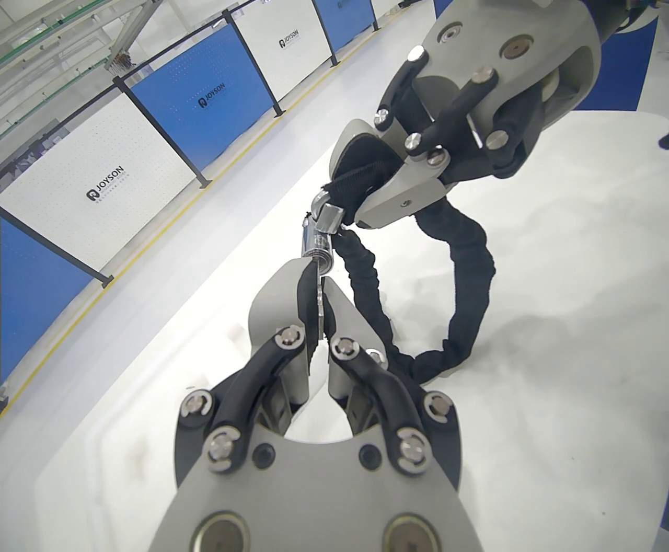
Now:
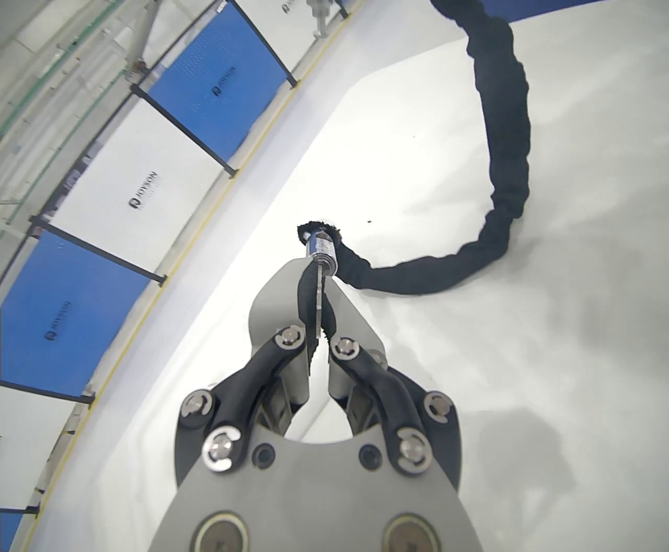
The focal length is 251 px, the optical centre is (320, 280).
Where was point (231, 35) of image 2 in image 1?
[226, 55]
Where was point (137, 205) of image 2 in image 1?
[95, 197]
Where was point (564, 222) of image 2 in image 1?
[494, 278]
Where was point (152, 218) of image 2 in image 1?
[109, 213]
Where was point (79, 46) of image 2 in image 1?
[64, 26]
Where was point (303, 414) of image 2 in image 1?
hidden
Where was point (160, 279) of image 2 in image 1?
[104, 279]
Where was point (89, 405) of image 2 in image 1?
[1, 411]
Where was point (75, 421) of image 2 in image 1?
out of view
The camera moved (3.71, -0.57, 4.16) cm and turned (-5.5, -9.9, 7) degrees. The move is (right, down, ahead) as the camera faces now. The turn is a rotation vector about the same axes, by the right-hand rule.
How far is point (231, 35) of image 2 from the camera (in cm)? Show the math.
Same point in image 1: (226, 55)
Lens distortion: too large to triangulate
Depth ≈ 230.3 cm
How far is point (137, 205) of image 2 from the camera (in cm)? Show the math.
Same point in image 1: (95, 197)
Lens distortion: too large to triangulate
Depth ≈ 214.4 cm
